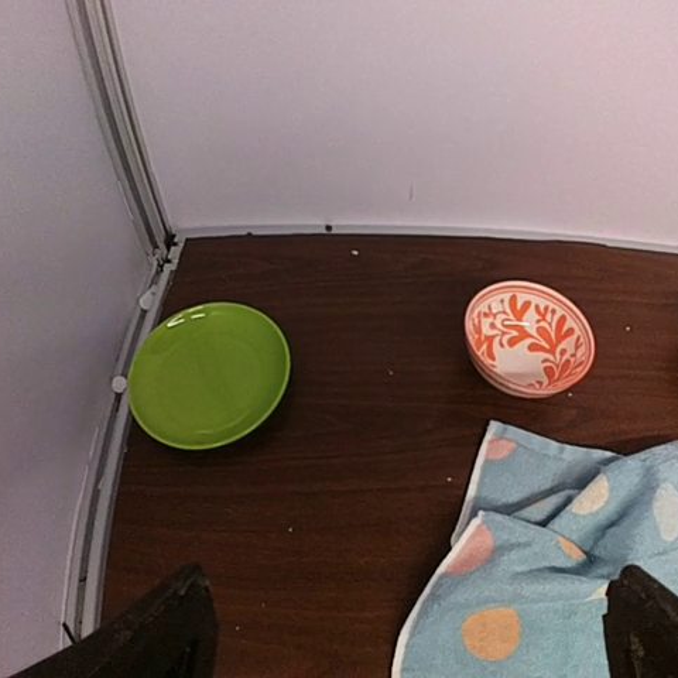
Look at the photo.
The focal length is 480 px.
Suppose the right side of the image were blacked out. Would the part of the light blue dotted towel seen at [555, 516] be hidden?
Yes

Would the green plate seen at [206, 377] sit on the right once the photo is rotated through 180 degrees?
Yes

